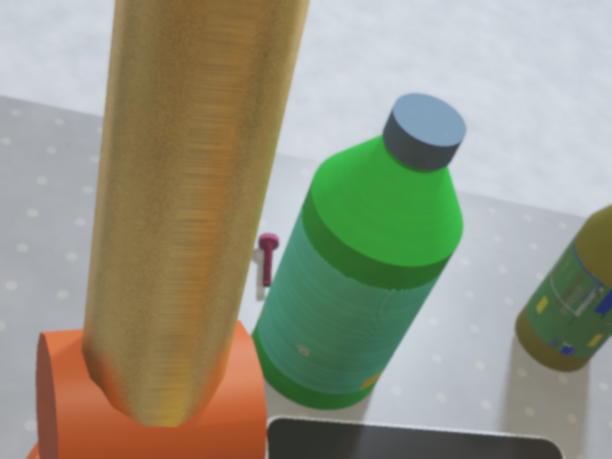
**Question:** Quick one: depth of the bolt @ [268, 248], in cm? A rough figure will do.
**Answer:** 49 cm

**Question:** Of the point at [576, 320] and the bottle @ [362, 257], which one is farther from the camera?
**Answer:** the point at [576, 320]

**Question:** What's the depth to the point at [24, 396], in cm? A rough figure will do.
**Answer:** 40 cm

**Question:** distance camera the point at [84, 141]
Report lengths in cm. A rough figure will do.
**Answer:** 52 cm

**Question:** What's the distance to the point at [292, 305] from the camera position, in cm? A rough figure will do.
**Answer:** 40 cm

